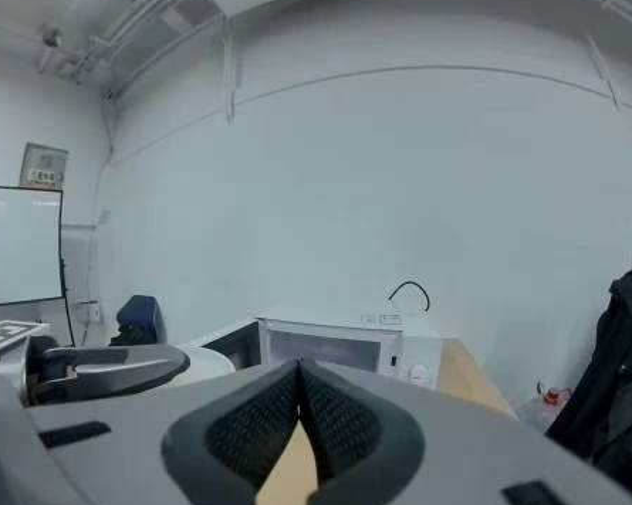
**Question:** Given the surface at <172, 325> and the surface at <348, 213>, return the one closer to the camera.
**Answer:** the surface at <348, 213>

**Question:** Given the surface at <283, 291> and the surface at <360, 329>, return the one closer to the camera.
**Answer:** the surface at <360, 329>

**Question:** What's the depth to the surface at <223, 170>?
**Answer:** 44.8 in

**Question:** Let me know the depth of the surface at <325, 233>.
**Answer:** 39.4 in

